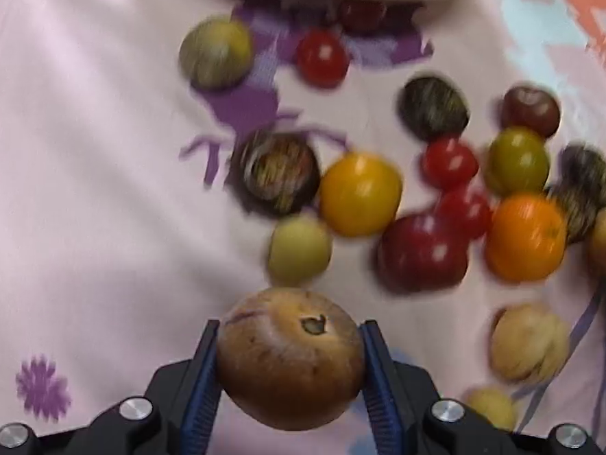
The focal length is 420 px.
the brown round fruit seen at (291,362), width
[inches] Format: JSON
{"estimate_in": 1.4}

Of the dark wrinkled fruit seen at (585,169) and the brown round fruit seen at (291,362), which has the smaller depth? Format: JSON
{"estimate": "brown round fruit"}

